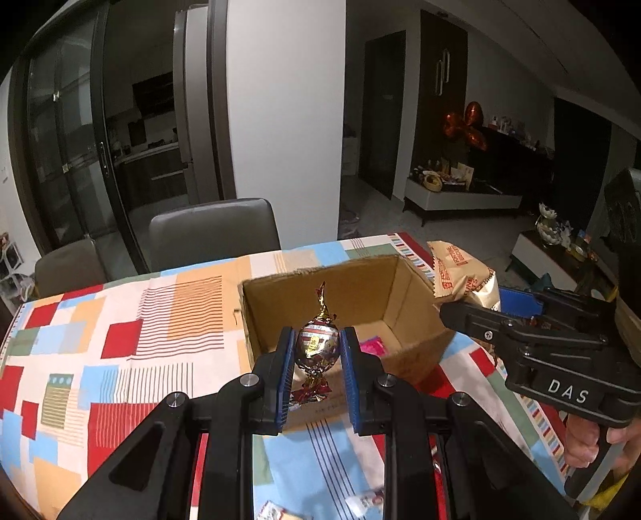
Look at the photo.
Taking pixel column 236, row 107 as the reference, pixel column 375, row 229 is farther away by 125 cm.
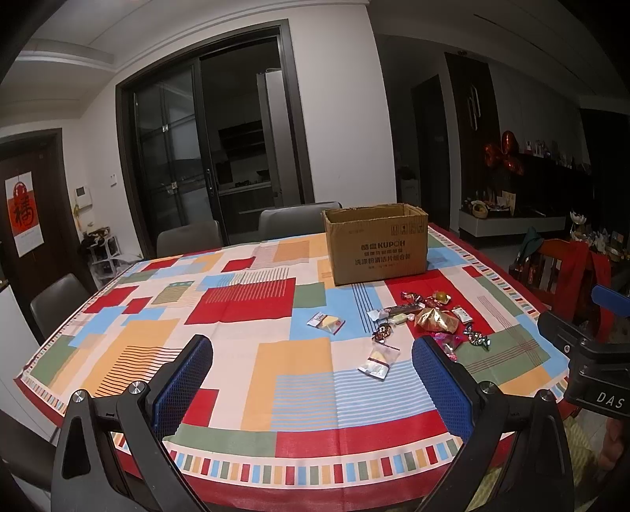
Taking pixel column 261, row 367 as the reference, pixel column 162, row 156 is farther away by 120 cm.
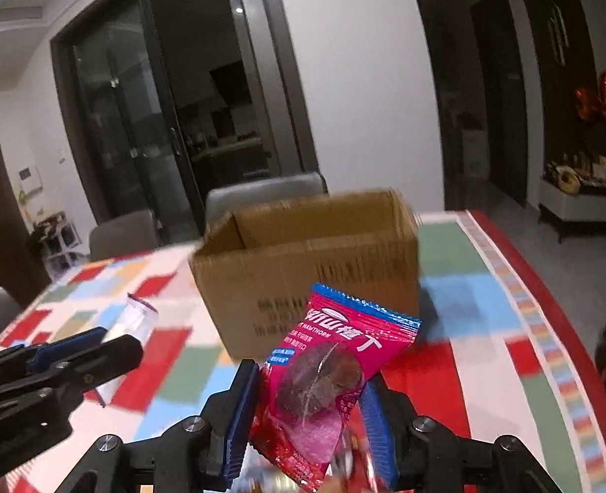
Taking pixel column 464, row 461 as the reference, pixel column 251, row 331 is farther away by 28 cm.
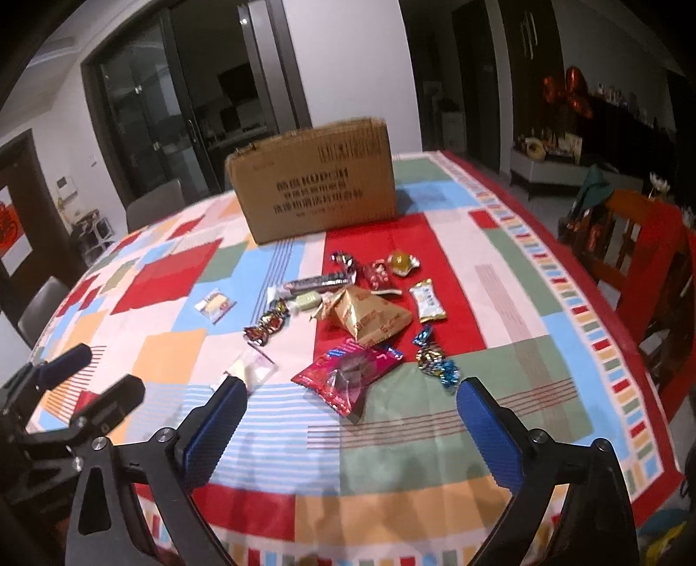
Taking pixel column 288, row 497 as the reference, pixel column 408, row 257 is farther away by 15 cm.
